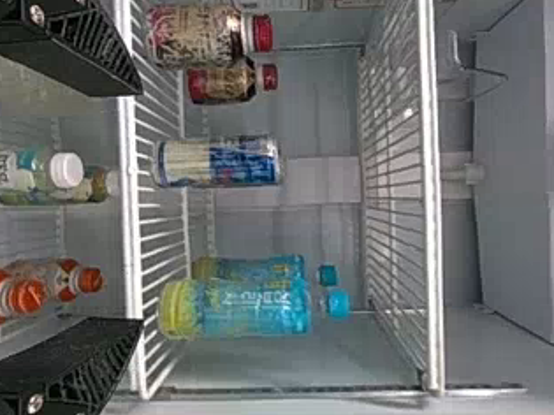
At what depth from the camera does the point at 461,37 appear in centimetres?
63.6

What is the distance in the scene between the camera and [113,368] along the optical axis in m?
0.144

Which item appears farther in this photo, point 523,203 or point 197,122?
point 197,122

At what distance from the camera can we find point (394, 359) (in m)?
0.475

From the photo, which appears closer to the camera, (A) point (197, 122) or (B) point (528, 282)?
(B) point (528, 282)

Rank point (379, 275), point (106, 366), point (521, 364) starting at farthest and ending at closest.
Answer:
point (379, 275) → point (521, 364) → point (106, 366)

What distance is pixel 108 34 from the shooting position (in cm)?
14.2

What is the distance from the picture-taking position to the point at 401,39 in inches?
17.02

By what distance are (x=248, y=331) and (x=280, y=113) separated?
42.8 cm

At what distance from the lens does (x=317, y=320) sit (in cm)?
64.3

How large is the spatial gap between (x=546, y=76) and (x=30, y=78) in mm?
632

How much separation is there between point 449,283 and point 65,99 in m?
0.682

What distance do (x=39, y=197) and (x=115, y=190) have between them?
0.106m

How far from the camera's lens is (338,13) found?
0.543m

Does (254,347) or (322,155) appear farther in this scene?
(322,155)

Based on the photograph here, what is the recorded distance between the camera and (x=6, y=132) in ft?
1.914

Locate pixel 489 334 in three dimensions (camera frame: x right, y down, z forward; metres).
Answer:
(0.302, 0.181, 0.536)

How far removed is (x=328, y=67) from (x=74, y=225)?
554mm

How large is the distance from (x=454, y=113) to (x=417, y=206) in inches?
7.07

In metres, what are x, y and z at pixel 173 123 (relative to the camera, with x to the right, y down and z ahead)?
(-0.137, -0.110, 0.505)

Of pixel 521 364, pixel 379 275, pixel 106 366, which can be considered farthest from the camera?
pixel 379 275

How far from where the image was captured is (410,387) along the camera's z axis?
0.389 metres

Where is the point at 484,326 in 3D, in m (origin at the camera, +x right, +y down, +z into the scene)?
(0.312, 0.179, 0.568)
